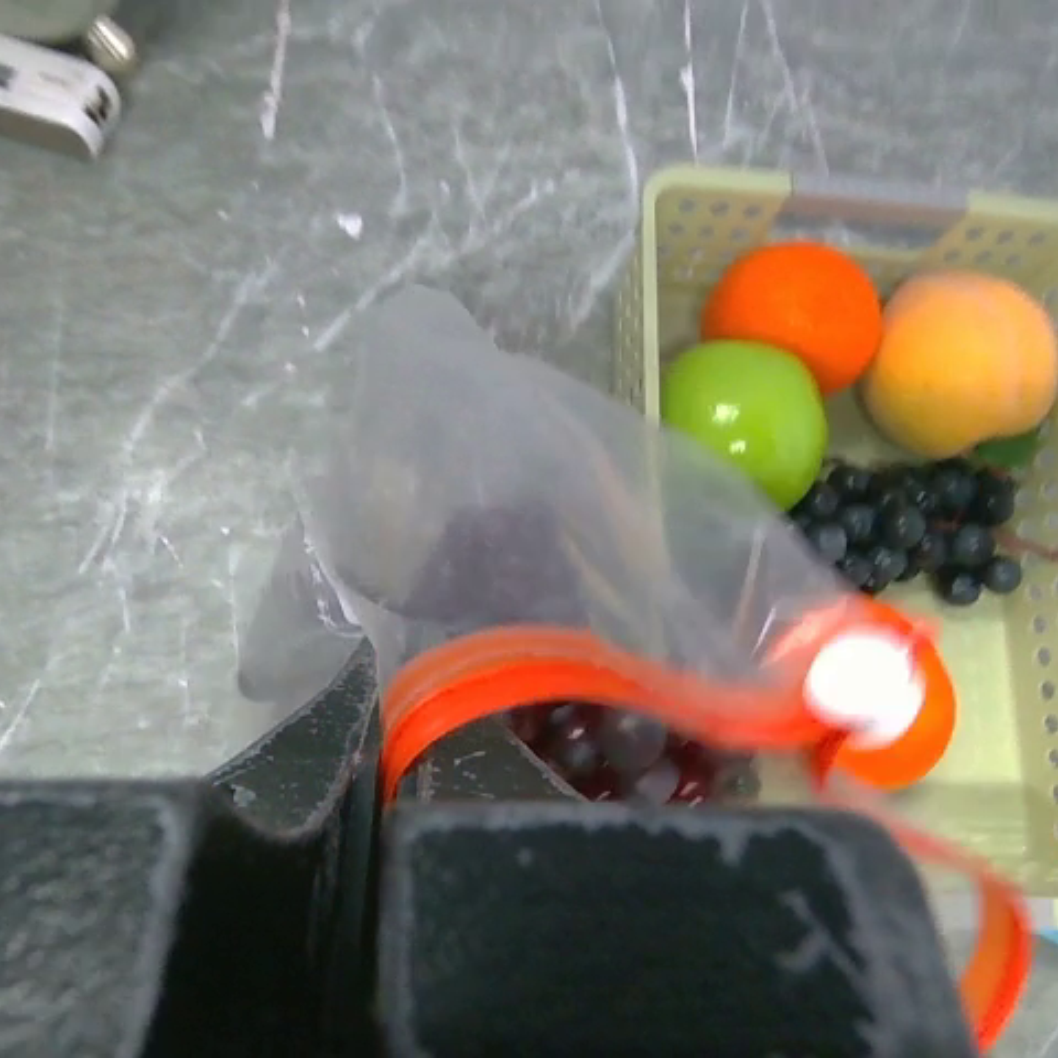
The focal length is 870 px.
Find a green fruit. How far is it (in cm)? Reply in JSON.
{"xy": [746, 397], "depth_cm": 34.5}
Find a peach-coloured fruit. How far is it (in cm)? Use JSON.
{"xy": [962, 375], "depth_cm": 36.2}
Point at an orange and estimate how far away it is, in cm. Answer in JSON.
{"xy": [805, 298], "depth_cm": 36.6}
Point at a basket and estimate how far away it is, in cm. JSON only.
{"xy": [1045, 781], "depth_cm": 38.1}
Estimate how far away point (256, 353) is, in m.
0.411
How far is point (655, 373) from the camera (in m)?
0.335
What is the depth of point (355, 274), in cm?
42.6
